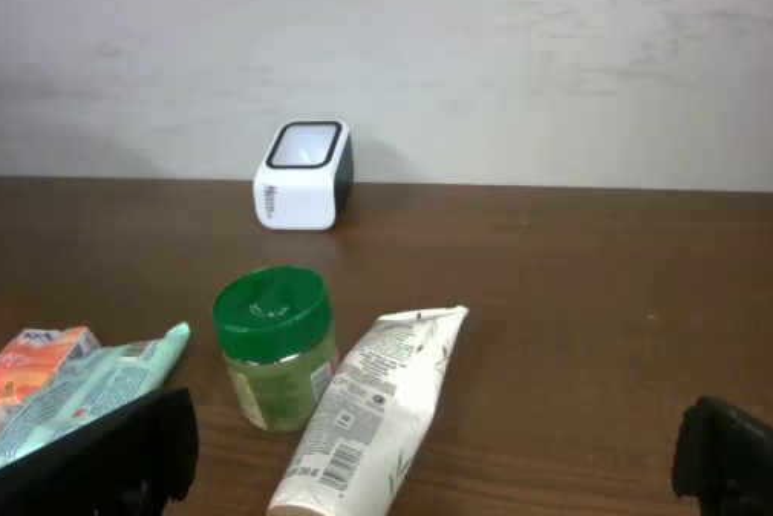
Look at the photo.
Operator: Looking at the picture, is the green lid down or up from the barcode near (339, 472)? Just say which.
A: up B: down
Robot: A: up
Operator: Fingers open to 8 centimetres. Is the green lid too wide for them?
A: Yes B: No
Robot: B: No
